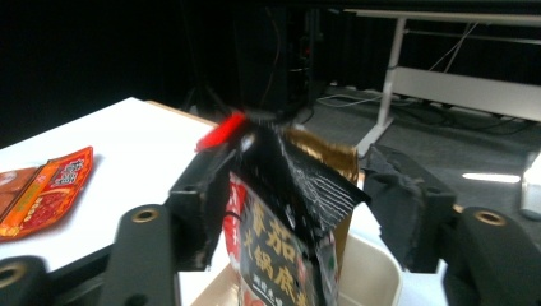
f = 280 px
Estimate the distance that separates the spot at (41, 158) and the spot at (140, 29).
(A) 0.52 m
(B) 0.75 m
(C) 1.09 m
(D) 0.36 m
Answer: C
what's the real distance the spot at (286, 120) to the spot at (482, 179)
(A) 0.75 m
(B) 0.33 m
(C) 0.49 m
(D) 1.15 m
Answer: D
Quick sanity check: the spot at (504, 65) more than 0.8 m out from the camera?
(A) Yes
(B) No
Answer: A
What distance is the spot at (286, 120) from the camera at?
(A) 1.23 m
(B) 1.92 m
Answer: B
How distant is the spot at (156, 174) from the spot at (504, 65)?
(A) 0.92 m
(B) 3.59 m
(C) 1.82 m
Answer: C
